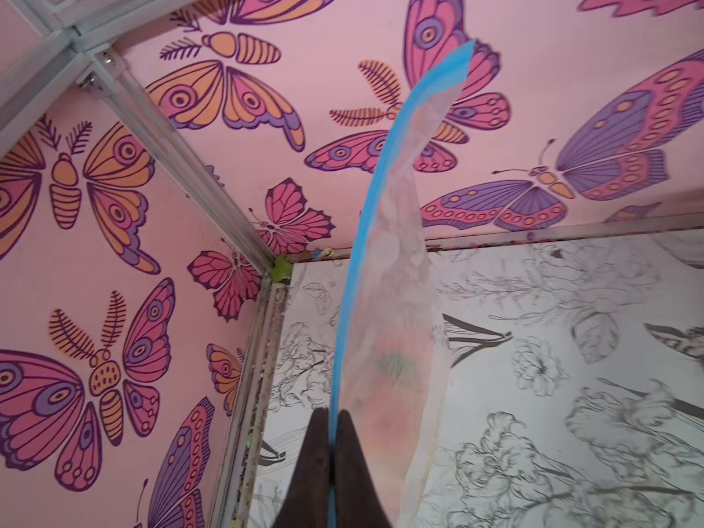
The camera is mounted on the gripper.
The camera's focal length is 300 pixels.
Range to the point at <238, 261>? About 53.2cm from the camera.
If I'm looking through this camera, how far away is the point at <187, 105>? It's roughly 34.1cm from the lens.
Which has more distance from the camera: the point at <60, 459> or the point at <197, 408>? It would be the point at <197, 408>.
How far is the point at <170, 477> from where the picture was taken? 36.4cm.
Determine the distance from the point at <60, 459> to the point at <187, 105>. Around 36.1cm, point to point.
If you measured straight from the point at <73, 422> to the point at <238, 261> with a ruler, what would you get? Just about 30.9cm.
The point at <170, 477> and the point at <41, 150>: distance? roughly 37.3cm
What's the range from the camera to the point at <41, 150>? Its depth is about 24.9cm.
